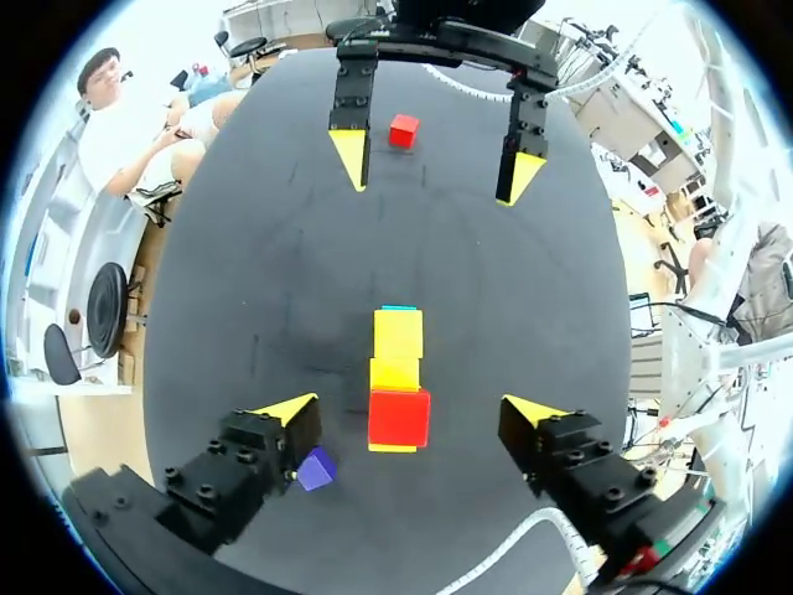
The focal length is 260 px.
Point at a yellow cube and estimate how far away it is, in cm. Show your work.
Location: (398, 327)
Opposite edges: (374, 334), (421, 334)
Size in the image = 421 - 374 = 47 px
True size ~ 3.0 cm
Depth = focal length * true size / size in the image = 260 * 3.0 / 47 = 16.6 cm
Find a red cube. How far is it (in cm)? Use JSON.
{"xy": [405, 124], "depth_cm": 27.2}
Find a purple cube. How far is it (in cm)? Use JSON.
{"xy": [317, 470], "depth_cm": 18.9}
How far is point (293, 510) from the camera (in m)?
0.20
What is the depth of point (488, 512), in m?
0.22
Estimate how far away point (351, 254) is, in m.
0.26
